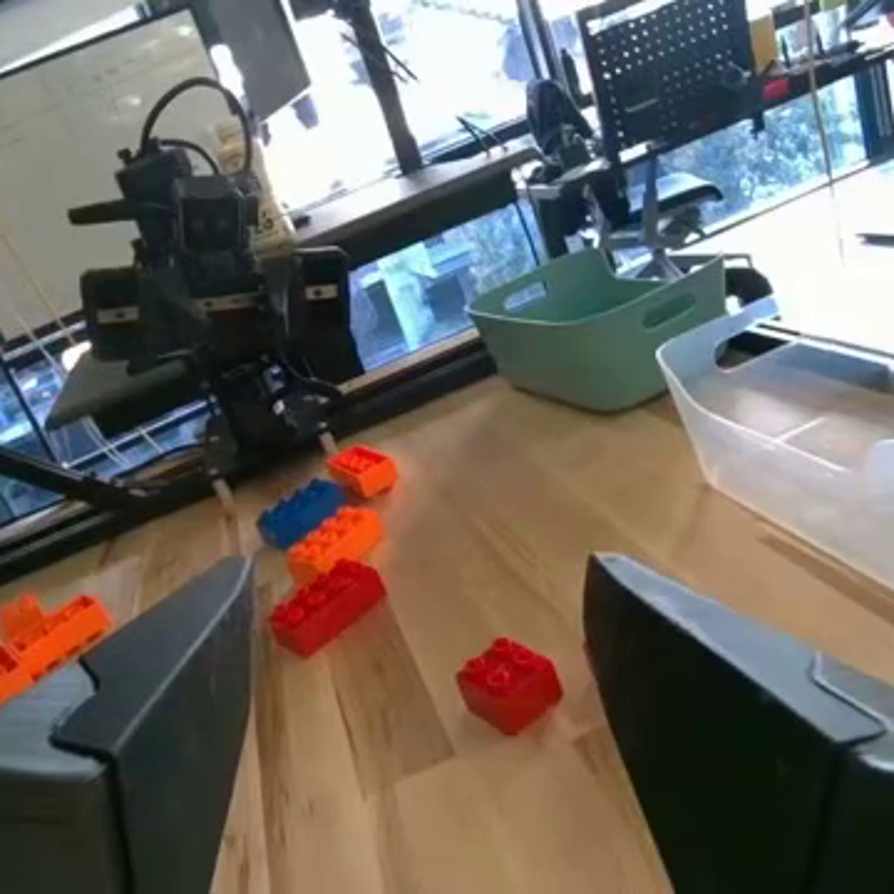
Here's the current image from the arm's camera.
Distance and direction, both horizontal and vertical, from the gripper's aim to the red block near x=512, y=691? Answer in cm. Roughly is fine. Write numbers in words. right by six centimetres; down by sixteen centimetres
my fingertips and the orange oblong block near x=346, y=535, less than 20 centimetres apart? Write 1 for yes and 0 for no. 0
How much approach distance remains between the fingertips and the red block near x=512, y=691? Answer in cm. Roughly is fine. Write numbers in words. nineteen centimetres
